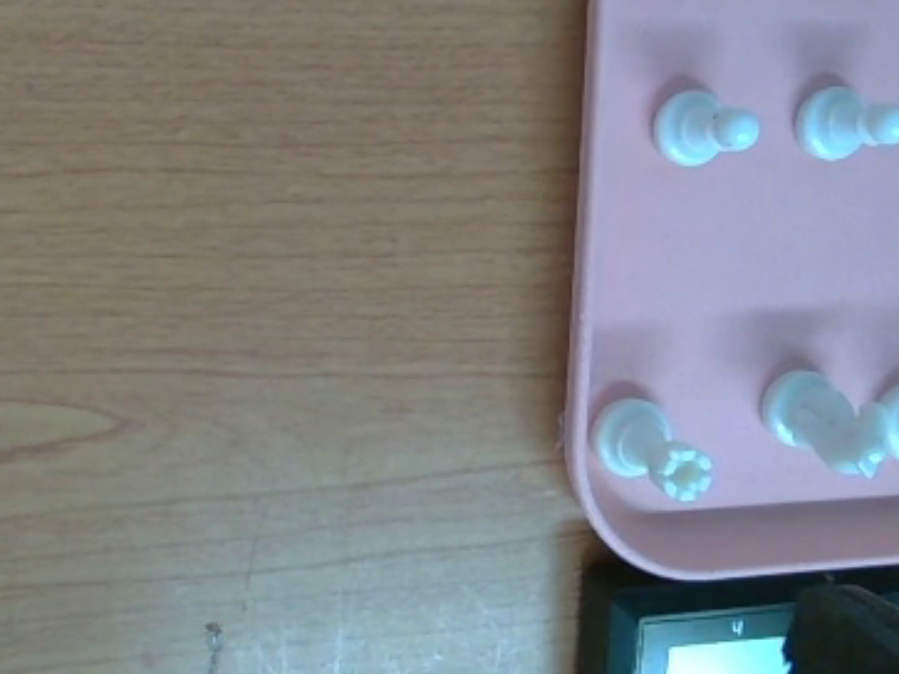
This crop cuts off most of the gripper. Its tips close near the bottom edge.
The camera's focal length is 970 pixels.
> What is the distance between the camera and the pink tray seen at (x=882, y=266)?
22.4cm
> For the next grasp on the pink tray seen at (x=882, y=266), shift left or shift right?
Right
